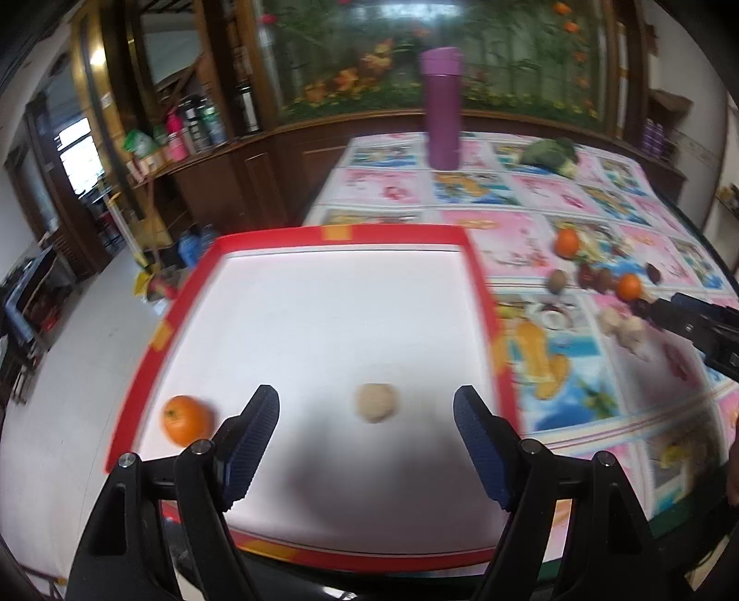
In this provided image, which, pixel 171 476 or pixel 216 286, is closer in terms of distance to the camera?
pixel 171 476

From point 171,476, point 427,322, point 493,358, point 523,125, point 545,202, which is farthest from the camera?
point 523,125

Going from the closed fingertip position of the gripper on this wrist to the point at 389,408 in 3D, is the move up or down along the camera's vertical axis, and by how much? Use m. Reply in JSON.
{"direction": "down", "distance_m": 0.020}

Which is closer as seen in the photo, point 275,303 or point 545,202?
point 275,303

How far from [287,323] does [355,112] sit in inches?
51.21

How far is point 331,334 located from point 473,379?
107 millimetres

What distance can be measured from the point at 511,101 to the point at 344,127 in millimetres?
833

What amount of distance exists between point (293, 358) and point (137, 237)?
225.1 centimetres

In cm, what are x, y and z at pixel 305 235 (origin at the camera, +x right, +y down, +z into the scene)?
(-6.1, -7.8, 27.5)

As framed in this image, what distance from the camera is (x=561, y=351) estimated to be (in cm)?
18.5

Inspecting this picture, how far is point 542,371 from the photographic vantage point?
6.99 inches

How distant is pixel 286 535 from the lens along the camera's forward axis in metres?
0.119

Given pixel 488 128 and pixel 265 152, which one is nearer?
pixel 488 128

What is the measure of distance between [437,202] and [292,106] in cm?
127.9

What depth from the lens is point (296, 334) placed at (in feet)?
0.702

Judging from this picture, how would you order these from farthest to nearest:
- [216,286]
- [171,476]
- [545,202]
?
[545,202], [216,286], [171,476]

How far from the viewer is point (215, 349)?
0.687 ft

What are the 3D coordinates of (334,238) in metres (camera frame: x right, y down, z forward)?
(-0.032, -0.074, 0.275)

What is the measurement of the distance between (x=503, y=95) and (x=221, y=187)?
1.506 m

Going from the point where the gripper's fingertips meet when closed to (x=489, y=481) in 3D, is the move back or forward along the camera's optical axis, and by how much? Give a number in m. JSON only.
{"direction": "back", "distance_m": 0.060}

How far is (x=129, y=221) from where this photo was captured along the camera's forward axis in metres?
1.465

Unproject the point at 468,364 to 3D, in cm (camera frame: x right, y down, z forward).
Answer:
(7.1, 3.5, 18.8)

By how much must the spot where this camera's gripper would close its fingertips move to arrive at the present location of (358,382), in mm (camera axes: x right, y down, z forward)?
(-5, 11, 54)

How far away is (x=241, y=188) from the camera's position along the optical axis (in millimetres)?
1276

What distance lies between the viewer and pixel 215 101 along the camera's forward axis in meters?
1.020

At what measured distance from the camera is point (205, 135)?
4.014ft

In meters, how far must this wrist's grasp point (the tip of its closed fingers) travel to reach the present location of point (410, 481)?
0.065
